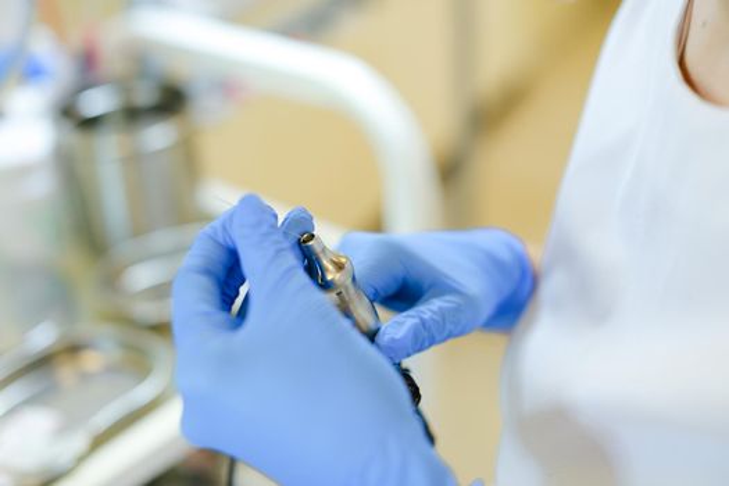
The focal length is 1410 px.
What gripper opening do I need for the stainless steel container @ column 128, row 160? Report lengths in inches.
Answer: 4.0
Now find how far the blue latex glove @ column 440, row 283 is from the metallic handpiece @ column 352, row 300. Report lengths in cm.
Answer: 12.6
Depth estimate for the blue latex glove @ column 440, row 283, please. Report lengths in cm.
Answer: 82.4
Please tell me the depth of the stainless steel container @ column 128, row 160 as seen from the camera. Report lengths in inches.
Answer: 42.8
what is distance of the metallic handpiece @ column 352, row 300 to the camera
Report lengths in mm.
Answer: 710
